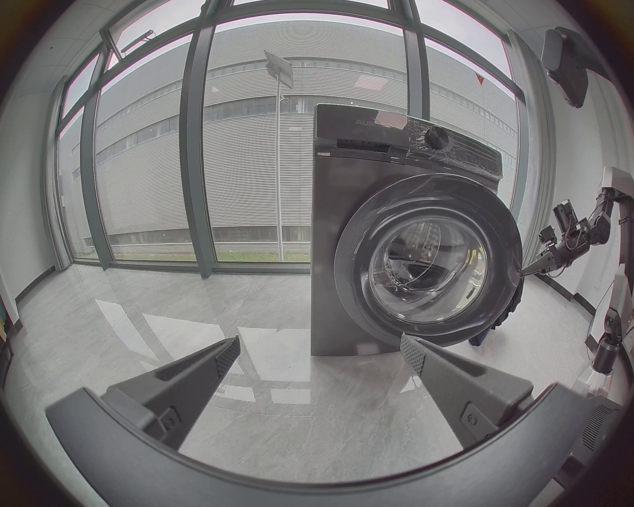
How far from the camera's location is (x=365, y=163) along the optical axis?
350mm

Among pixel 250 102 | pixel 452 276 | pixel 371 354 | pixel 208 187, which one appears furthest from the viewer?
pixel 208 187

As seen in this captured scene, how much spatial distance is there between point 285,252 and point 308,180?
54.4 cm

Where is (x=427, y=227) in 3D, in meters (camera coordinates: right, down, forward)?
(0.306, -0.070, 0.420)

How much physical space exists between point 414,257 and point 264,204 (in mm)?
982

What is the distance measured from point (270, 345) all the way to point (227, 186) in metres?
1.021

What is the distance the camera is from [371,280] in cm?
46.3

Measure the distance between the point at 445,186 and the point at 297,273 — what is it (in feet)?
3.541

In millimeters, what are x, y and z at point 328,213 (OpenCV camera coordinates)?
(29, -94, 401)

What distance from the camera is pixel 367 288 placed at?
46.7cm

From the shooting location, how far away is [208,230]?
1.153 meters

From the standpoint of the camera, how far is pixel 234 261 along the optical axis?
50.78 inches

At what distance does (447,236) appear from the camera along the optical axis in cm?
42.2

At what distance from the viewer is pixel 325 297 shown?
501 mm

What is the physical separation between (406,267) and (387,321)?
0.185m

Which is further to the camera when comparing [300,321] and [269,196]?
[269,196]

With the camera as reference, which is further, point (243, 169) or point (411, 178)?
point (243, 169)

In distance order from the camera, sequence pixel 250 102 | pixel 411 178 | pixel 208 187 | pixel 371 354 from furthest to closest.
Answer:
pixel 208 187 → pixel 250 102 → pixel 371 354 → pixel 411 178

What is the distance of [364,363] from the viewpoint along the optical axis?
61.8cm

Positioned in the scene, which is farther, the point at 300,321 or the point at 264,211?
the point at 264,211

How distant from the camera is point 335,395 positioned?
19.67 inches

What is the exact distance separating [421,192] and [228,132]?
1182mm

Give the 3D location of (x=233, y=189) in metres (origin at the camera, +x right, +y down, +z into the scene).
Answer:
(-0.562, -0.433, 1.066)
